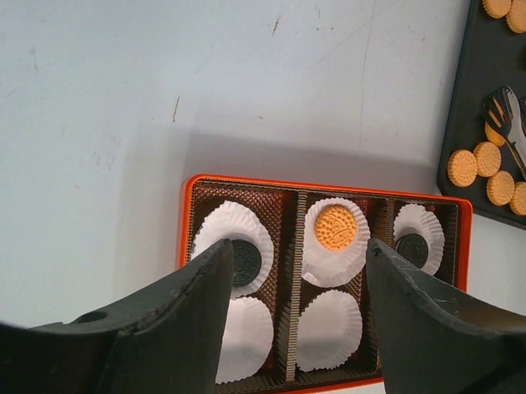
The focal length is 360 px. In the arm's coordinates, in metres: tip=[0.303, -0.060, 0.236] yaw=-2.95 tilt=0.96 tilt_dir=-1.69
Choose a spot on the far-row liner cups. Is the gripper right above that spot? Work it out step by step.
Far-row liner cups: at (330, 318)
Where the gripper would land: (211, 225)
Error right in the picture ≈ 0.128 m
Error up in the picture ≈ -0.105 m
Picture right, in the arm's axes = (cos(yaw), sin(yaw)) = (cos(-2.95), sin(-2.95)) = (-0.982, -0.190)
Picture up, in the arm's axes = (-sin(yaw), cos(yaw)) = (0.190, -0.982)
Move = error right * picture right + error up * picture up = 0.128 * (-0.982, -0.190) + (-0.105) * (0.190, -0.982) = (-0.146, 0.079) m
New position = tip + move = (0.303, -0.060) + (-0.146, 0.079) = (0.157, 0.019) m
Length of the move = sqrt((-0.146)^2 + 0.079^2) = 0.166 m
Lined up (within 0.02 m)? 0.166 >= 0.02, so no
